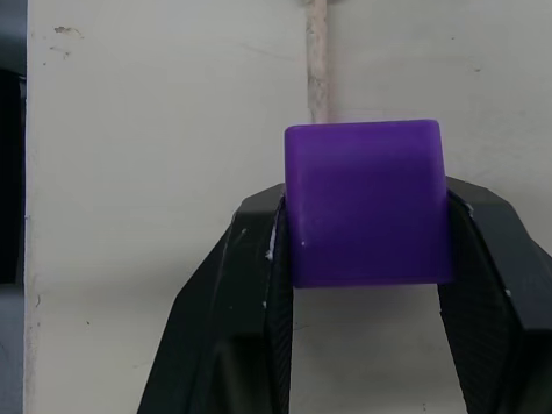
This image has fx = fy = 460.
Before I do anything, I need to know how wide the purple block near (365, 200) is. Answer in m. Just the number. 0.028
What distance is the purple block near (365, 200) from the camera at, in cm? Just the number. 7.9
